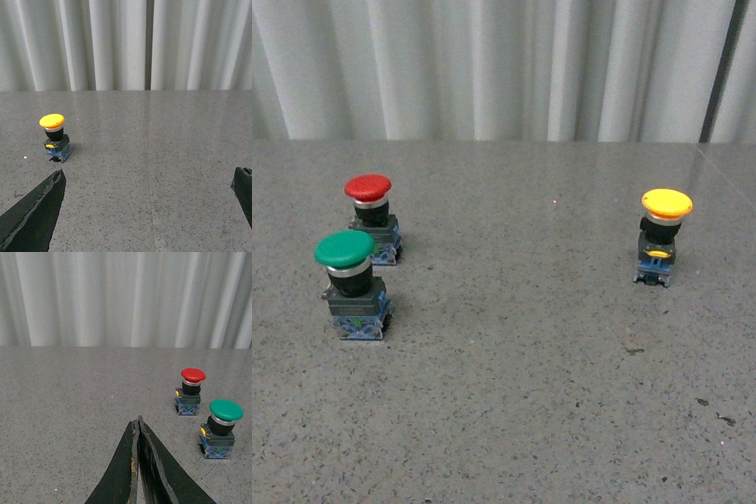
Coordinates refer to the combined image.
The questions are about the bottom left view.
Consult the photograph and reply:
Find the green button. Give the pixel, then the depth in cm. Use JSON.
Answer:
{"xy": [220, 428], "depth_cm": 26.3}

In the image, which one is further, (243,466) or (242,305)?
(242,305)

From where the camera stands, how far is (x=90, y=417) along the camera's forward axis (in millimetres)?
351

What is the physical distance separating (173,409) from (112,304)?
39.1 centimetres

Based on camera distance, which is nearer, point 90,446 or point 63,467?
point 63,467

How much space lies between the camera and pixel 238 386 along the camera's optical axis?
18.39 inches

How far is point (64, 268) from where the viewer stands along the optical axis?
1.889ft

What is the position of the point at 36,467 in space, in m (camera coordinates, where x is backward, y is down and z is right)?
(-0.257, 0.114, -0.114)

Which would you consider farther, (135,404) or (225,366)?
(225,366)

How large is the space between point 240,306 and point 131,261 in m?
0.349

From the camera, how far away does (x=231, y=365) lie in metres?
0.574

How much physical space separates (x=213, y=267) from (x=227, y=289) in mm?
71

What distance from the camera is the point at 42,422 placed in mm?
334

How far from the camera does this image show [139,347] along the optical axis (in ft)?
2.214

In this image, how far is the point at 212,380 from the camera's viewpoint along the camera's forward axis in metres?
0.490

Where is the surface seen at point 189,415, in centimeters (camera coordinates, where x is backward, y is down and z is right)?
(-36.9, 6.4, 10.9)

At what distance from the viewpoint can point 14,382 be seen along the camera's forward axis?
449 mm

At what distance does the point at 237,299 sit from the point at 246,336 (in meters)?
0.118
